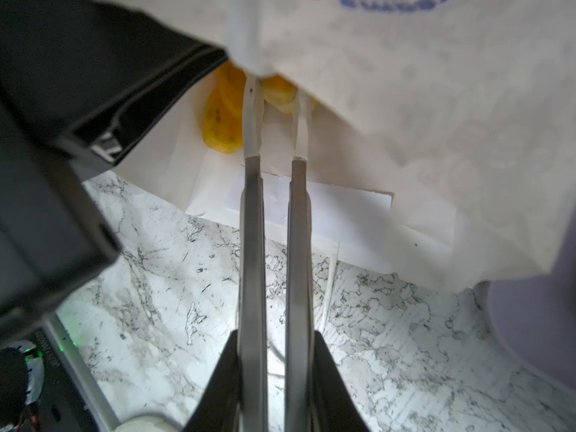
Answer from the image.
From the camera, how far is the point at column 287, row 358? (in millimetres) Spell it out.
Seventy-one millimetres

Where along the depth axis is the point at column 348, row 338, counting from the camera? (in millimetres) Spell it out.
One hundred eighty millimetres

Which one is farther, camera-wise: the point at column 351, row 345 or the point at column 248, row 379?
The point at column 351, row 345

Estimate how far from the lens the point at column 287, row 388 is. (in millimetres) Spell it out.
Sixty-seven millimetres

Let me know the depth of the point at column 427, row 287. (in millimetres) Spell it out.
One hundred seventy-four millimetres

Now find how far the point at column 351, row 345 is from the point at column 329, row 333. (in millimetres) Spell it out.
Seventeen millimetres

the camera and the point at column 329, row 333 more than 84 millimetres apart? Reply YES or NO.
YES

